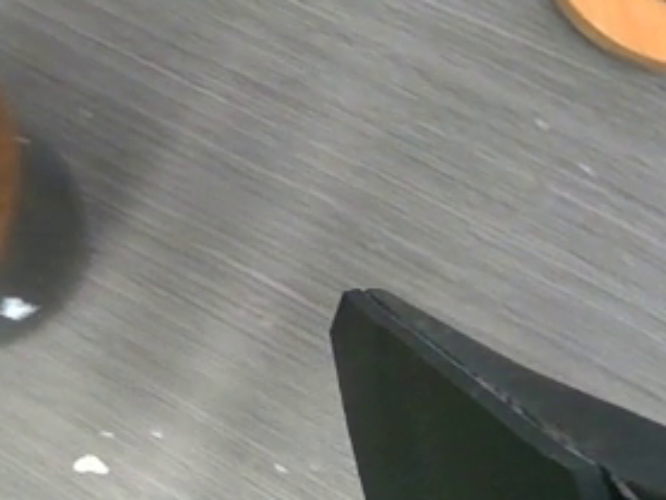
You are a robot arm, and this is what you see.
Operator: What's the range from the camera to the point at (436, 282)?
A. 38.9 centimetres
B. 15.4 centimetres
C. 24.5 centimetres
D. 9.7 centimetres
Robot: A. 38.9 centimetres
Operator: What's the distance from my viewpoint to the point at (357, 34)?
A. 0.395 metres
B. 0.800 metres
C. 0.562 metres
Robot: A. 0.395 metres
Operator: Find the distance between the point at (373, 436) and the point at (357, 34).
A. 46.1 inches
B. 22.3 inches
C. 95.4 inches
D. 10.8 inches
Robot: D. 10.8 inches
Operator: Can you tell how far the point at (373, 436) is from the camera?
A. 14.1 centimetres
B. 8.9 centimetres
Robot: A. 14.1 centimetres
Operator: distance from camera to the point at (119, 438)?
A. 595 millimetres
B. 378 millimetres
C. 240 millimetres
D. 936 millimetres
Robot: B. 378 millimetres
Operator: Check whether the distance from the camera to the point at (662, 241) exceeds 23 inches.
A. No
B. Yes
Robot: A. No
